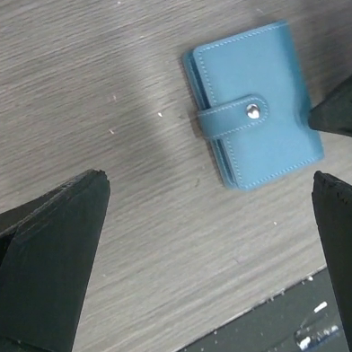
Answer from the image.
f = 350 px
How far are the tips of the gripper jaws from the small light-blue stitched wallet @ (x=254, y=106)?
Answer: About 106 mm.
